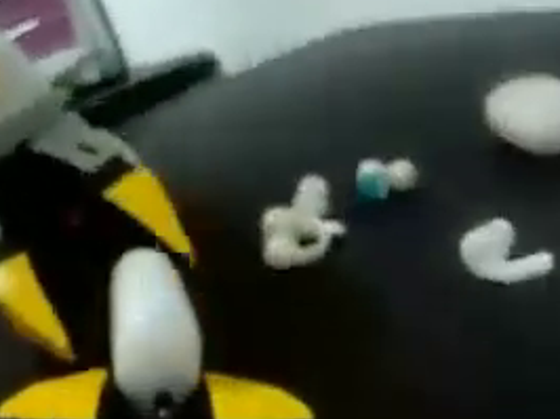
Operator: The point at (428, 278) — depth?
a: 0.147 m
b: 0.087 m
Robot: a: 0.147 m
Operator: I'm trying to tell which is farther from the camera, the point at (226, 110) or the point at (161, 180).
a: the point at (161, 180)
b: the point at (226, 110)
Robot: b: the point at (226, 110)
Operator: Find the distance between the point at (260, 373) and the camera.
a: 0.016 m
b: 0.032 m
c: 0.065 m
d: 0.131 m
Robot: d: 0.131 m
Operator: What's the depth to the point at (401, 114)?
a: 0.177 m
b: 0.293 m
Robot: b: 0.293 m
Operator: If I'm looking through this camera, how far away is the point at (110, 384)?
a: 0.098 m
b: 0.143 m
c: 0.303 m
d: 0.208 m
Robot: a: 0.098 m
